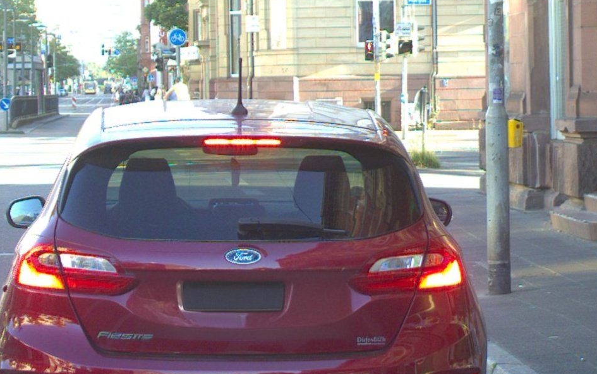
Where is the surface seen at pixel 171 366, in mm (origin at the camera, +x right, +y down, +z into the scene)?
(-406, 570, 6949)

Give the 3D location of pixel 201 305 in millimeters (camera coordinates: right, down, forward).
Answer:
(-308, 376, 6945)

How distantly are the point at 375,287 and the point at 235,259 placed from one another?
47 cm

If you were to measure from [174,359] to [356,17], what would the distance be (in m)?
58.8

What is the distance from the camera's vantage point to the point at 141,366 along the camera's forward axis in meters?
6.97

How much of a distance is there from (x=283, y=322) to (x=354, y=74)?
5860 centimetres

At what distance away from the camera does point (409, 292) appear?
703 centimetres

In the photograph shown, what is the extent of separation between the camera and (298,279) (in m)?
6.97

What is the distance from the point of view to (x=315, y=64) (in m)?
65.6

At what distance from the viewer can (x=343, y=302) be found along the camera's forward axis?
702 cm

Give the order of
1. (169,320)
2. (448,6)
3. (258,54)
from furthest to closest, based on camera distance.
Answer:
(258,54)
(448,6)
(169,320)

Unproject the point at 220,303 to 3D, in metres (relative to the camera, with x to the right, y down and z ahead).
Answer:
(-0.25, 0.37, 6.94)

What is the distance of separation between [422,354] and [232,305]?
63 centimetres

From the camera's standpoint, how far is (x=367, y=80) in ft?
215

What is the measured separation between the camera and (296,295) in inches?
276

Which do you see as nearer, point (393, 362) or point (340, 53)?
point (393, 362)

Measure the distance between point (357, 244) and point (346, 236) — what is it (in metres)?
0.07

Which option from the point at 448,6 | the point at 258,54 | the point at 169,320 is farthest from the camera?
the point at 258,54

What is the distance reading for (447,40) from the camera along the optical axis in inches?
2572

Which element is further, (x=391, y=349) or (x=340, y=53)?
(x=340, y=53)

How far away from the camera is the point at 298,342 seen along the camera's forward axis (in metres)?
6.98

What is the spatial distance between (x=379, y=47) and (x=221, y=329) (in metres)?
58.8

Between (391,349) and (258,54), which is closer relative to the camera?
(391,349)
